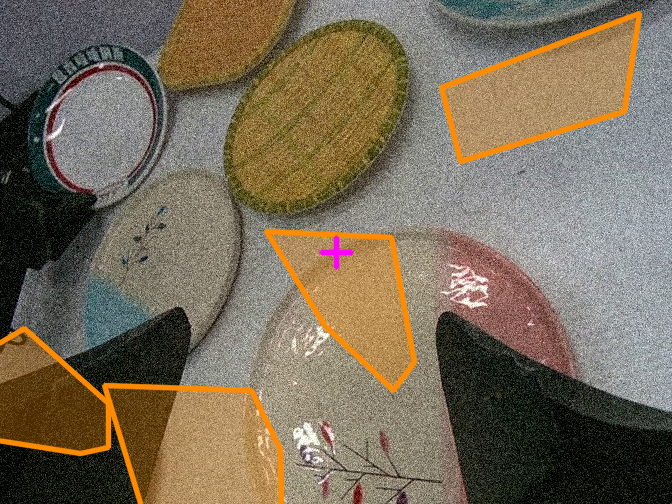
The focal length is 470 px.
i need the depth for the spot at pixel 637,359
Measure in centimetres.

The depth is 21.7 centimeters.

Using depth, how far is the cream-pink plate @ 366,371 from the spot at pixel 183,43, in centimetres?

About 46.1 centimeters.

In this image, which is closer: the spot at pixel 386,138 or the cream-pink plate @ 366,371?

the cream-pink plate @ 366,371

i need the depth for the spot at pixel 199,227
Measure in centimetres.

Somewhere near 42.3 centimeters.

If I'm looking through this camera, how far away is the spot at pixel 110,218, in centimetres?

The camera is 53.1 centimeters from the spot at pixel 110,218.

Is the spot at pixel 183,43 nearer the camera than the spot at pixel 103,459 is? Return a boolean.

False

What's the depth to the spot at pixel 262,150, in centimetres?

It's about 40.8 centimeters away.

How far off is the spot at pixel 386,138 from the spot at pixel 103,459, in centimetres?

I'd say 27.7 centimeters.

